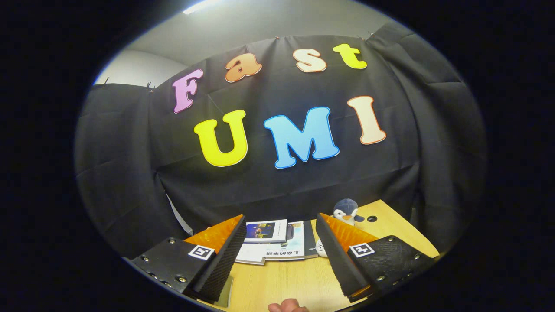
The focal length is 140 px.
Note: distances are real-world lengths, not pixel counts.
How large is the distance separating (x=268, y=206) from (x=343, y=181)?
1.496ft

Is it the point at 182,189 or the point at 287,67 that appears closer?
the point at 287,67

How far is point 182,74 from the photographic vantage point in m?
0.715

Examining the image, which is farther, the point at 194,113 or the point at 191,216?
the point at 191,216

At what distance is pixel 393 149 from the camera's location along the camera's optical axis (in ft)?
2.203

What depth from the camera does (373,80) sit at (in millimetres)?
619

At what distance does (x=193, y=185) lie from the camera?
811mm

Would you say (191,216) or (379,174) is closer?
(379,174)

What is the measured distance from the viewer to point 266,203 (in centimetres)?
78.7

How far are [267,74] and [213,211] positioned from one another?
1050 mm

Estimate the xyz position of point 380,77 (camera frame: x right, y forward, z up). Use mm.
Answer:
(662, 605, 647)

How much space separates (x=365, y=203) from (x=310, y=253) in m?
0.515

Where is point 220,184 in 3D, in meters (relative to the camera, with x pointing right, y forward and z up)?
(-0.373, 0.793, -0.161)

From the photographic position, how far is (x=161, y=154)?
800mm

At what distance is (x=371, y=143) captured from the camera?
2.245 ft

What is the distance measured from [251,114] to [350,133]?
55.0 cm

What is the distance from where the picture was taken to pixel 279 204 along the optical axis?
2.563 feet

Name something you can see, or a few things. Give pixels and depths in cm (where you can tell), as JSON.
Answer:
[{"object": "small grey-and-white plush penguin", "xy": [347, 211], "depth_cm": 46.0}, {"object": "tabletop", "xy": [372, 218], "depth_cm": 55.7}, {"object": "pale wooden table", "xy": [298, 281]}]
